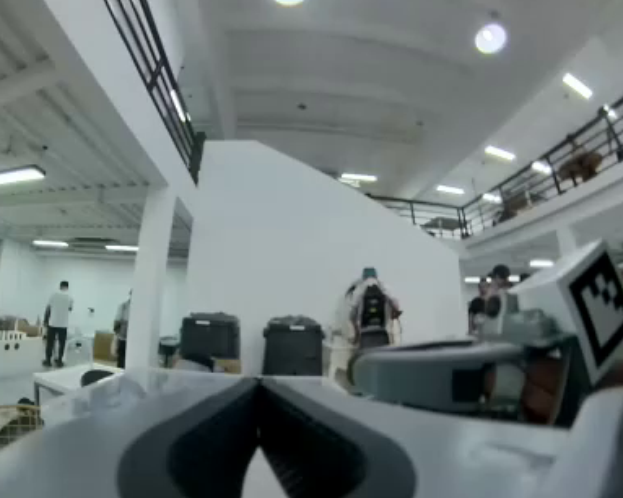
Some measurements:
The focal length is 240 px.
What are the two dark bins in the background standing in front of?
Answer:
A large white wall.
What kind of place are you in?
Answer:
You are in a large, white indoor hall with a high ceiling and a railed upper level.
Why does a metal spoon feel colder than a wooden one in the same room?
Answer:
Metal conducts heat away from your skin faster than wood does.
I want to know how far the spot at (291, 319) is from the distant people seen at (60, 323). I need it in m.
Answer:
A string stretched from the spot at (291, 319) to the distant people seen at (60, 323) would measure 4.52 m.
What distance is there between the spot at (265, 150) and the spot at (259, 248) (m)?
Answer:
The vector from the spot at (265, 150) to the spot at (259, 248) has a length of 1.62 m.
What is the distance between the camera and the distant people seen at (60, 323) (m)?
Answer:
From the viewpoint of this photo, the distant people seen at (60, 323) is 2.97 m away.
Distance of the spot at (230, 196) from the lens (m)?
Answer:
Looking through the camera, the spot at (230, 196) is about 3.31 m away.
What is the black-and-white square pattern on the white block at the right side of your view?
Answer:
It looks like a printed fiducial marker, the kind cameras use for tracking.
